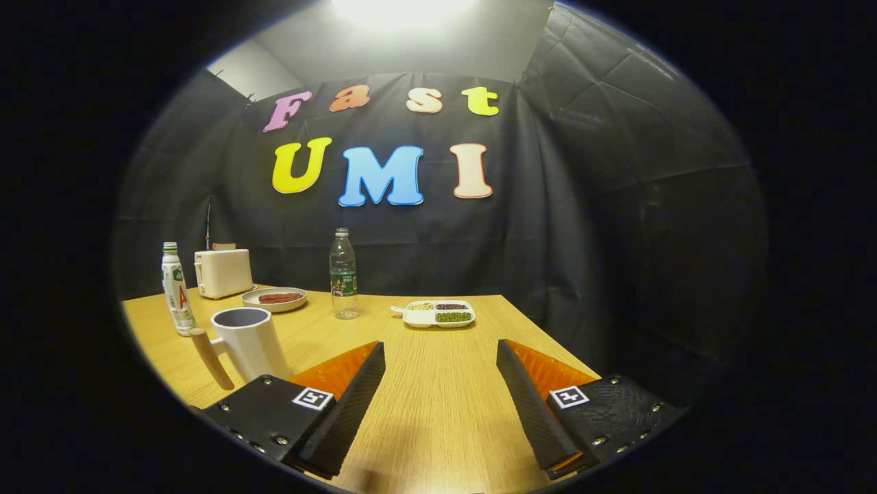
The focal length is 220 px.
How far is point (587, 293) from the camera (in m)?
0.65
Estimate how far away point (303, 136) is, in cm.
80.1
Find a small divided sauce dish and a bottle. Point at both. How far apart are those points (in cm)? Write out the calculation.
Small divided sauce dish: at (421, 318), depth: about 42.2 cm
Bottle: at (342, 259), depth: about 44.8 cm
Offset in the image plane: about 21.6 cm
Depth offset = 44.8 - 42.2 = 2.6 cm
Total distance = sqrt(offset in the image plane^2 + depth offset^2) = sqrt(21.6^2 + 2.6^2) = 21.8 cm
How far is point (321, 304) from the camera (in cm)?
53.1
